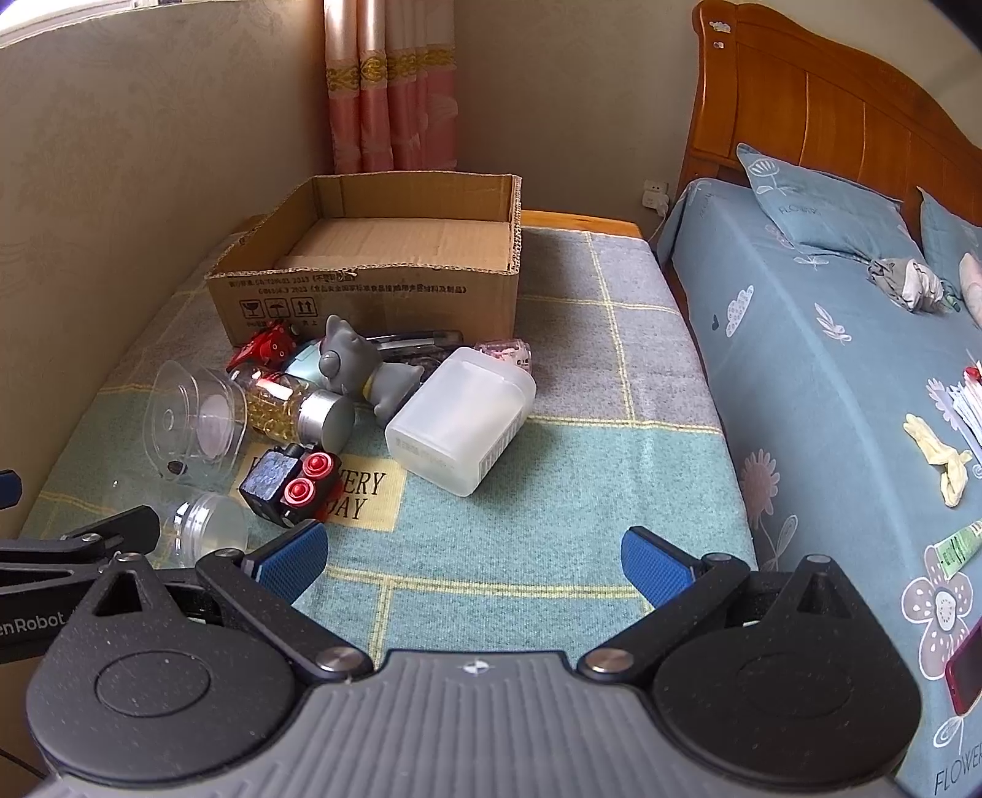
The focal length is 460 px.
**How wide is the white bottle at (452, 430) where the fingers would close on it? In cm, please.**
6.5

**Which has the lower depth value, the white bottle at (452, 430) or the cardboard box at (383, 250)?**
white bottle

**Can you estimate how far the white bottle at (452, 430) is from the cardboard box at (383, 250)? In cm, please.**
27.3

